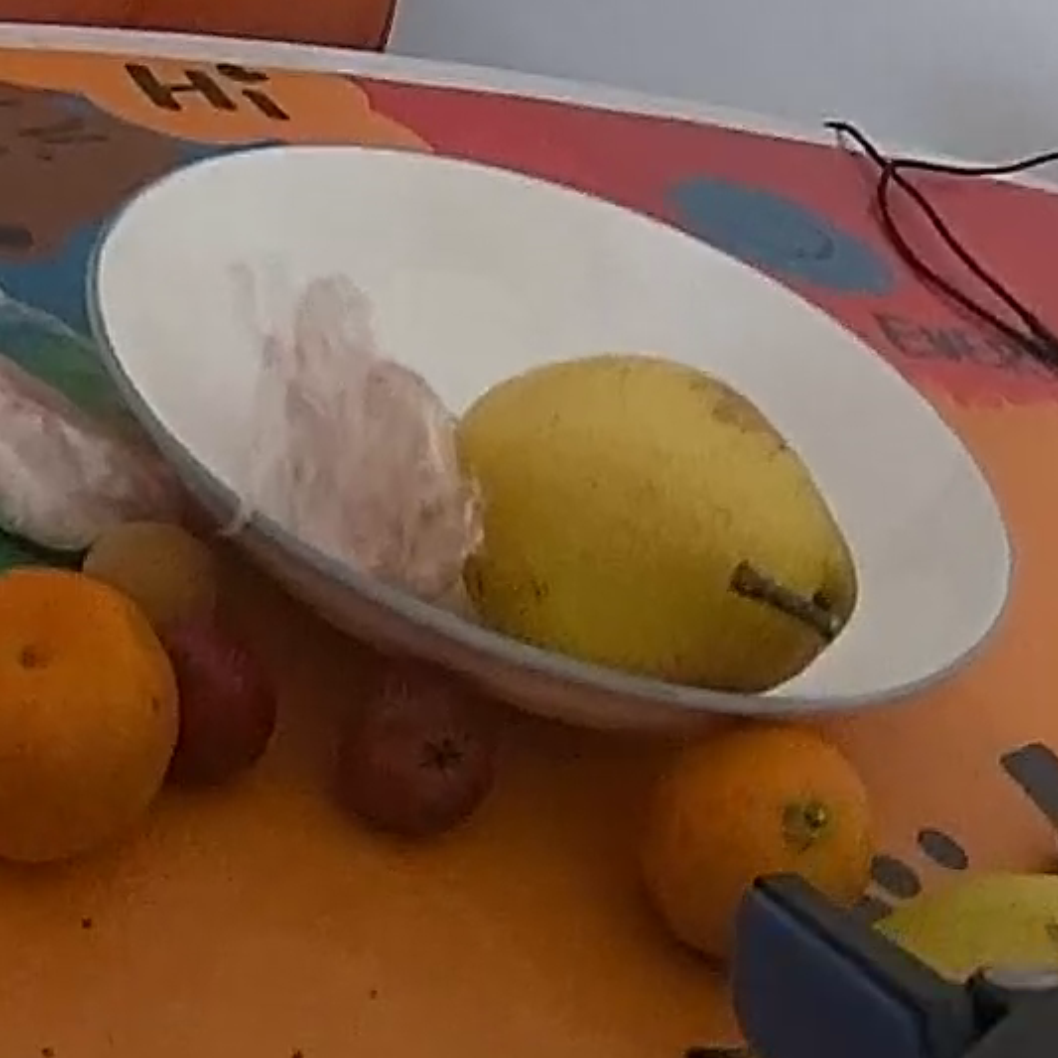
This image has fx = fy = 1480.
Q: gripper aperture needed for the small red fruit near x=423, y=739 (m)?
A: about 0.024 m
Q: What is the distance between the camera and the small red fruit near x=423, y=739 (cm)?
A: about 23.2 cm
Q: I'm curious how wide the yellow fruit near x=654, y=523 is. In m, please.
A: about 0.059 m
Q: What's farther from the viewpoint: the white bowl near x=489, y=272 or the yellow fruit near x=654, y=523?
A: the white bowl
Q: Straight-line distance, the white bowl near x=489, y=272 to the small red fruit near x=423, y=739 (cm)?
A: about 17.5 cm
